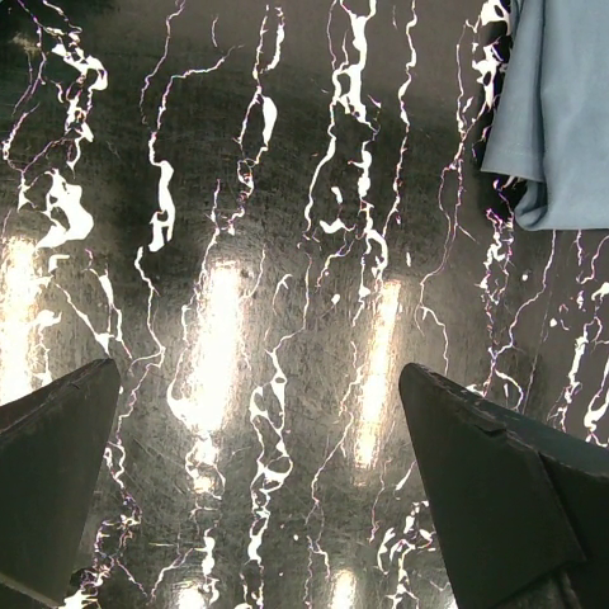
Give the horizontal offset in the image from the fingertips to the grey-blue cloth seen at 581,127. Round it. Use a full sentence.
For the fingers to line up with the grey-blue cloth seen at 581,127, the hand should shift 21 cm right.
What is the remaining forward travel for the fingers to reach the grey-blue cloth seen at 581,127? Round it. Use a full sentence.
Along the tool axis, the grey-blue cloth seen at 581,127 sits beyond the tool tip by 22 cm.
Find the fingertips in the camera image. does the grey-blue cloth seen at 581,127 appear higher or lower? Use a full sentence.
The grey-blue cloth seen at 581,127 is higher in the camera image.
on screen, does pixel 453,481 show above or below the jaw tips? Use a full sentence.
Pixel 453,481 appears below the jaw tips in the shot.
